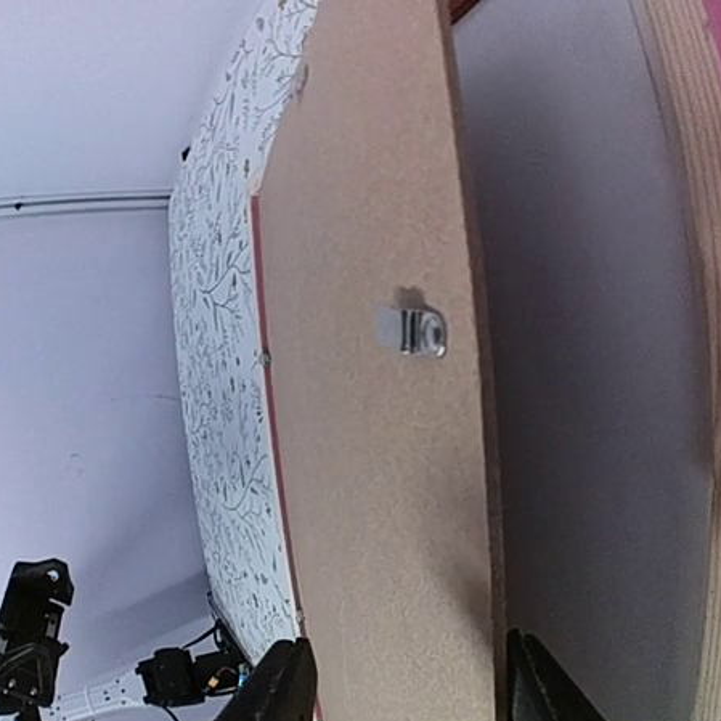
The forward distance from the fingertips along the gripper's pointing direction to the brown board at pixel (384, 432) is 57 mm.
Before approaching the brown board at pixel (384, 432), the arm must first move 4 mm left and 17 mm up.
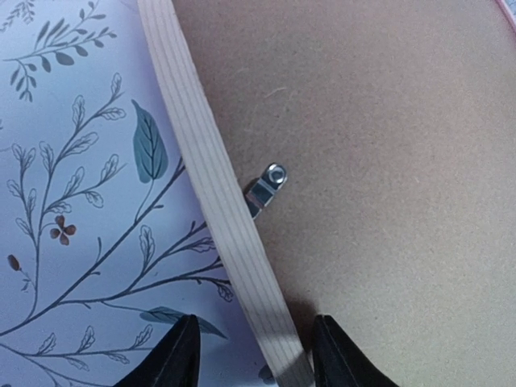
The forward distance from the fingertips along the gripper's pointing direction to the small metal clip is 29 mm.
Before approaching the small metal clip, the arm must first move 1 mm right and 43 mm up.
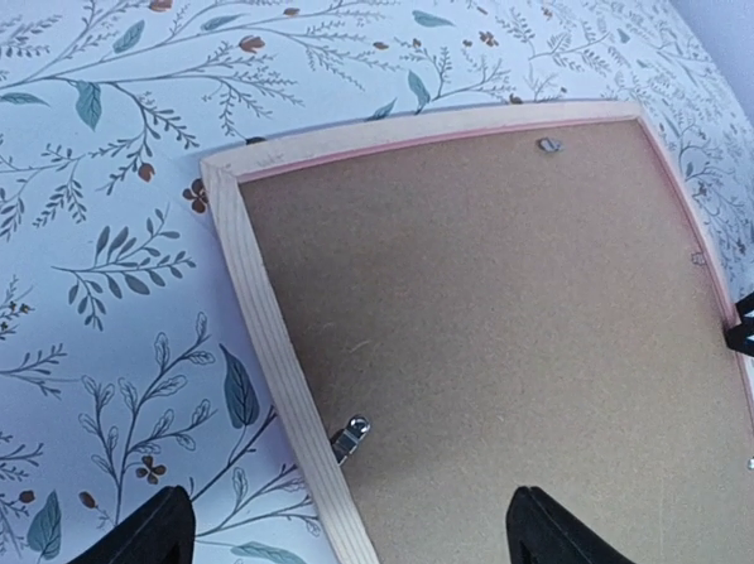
The forward distance from the fingertips along the gripper's pointing direction to the small metal clip at pixel (346, 440) is 70 mm.
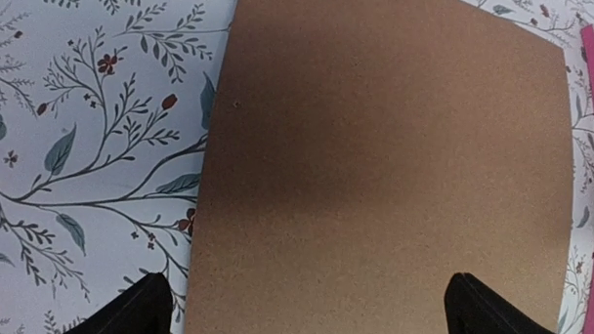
The forward distance from the fingertips along the gripper's pointing direction to the brown board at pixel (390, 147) is 113 mm.
